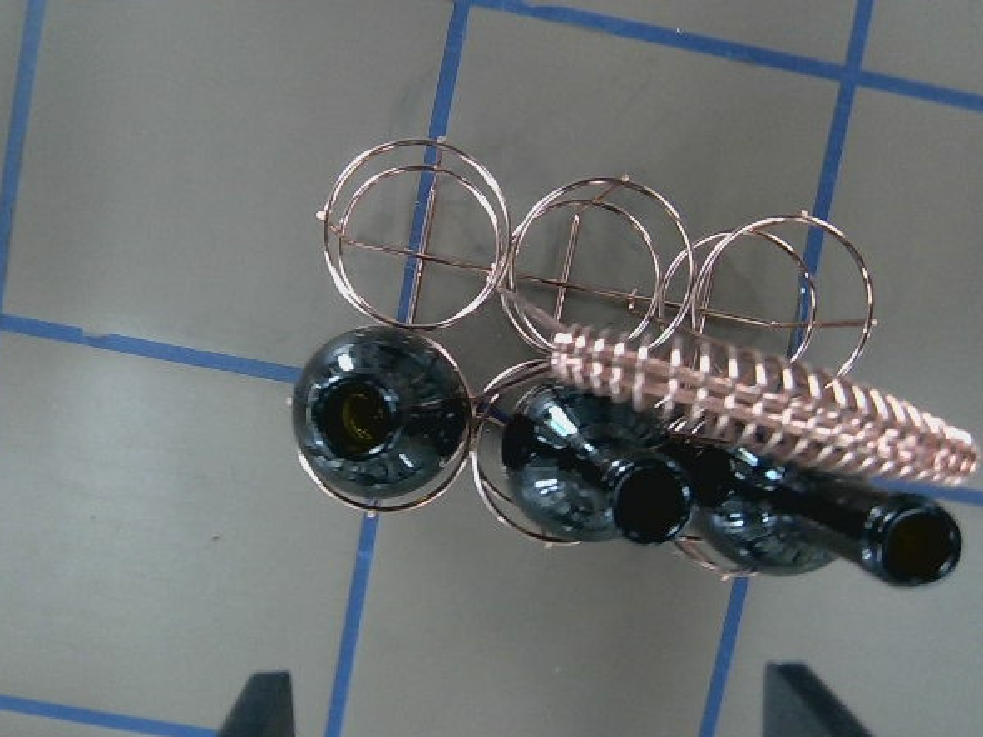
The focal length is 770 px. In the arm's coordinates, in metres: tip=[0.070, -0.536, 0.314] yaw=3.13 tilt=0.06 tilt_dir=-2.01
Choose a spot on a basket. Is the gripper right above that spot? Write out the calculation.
Basket: at (421, 257)
Going straight down, the gripper lands at: (476, 474)
Offset right in the image ≈ -0.031 m
Offset up in the image ≈ 0.132 m
Image right, in the arm's axes = (cos(yaw), sin(yaw)) = (cos(3.13), sin(3.13)) = (-1.000, 0.012)
Image up, in the arm's axes = (-sin(yaw), cos(yaw)) = (-0.012, -1.000)
Move = offset right × image right + offset up × image up = -0.031 × (-1.000, 0.012) + 0.132 × (-0.012, -1.000) = (0.029, -0.132) m
Target = tip + move = (0.070, -0.536) + (0.029, -0.132) = (0.099, -0.668) m
Length of the move = √(0.029² + (-0.132)²) = 0.135 m
Lined up (within 0.02 m)? 0.135 ≥ 0.02, so no
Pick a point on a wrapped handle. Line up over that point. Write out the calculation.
Wrapped handle: at (762, 391)
Going straight down, the gripper lands at: (476, 474)
Offset right in the image ≈ 0.047 m
Offset up in the image ≈ 0.060 m
Image right, in the arm's axes = (cos(yaw), sin(yaw)) = (cos(3.13), sin(3.13)) = (-1.000, 0.012)
Image up, in the arm's axes = (-sin(yaw), cos(yaw)) = (-0.012, -1.000)
Move = offset right × image right + offset up × image up = 0.047 × (-1.000, 0.012) + 0.060 × (-0.012, -1.000) = (-0.048, -0.059) m
Target = tip + move = (0.070, -0.536) + (-0.048, -0.059) = (0.022, -0.595) m
Length of the move = √((-0.048)² + (-0.059)²) = 0.076 m
Already lined up (within 0.02 m)? 0.076 ≥ 0.02, so no
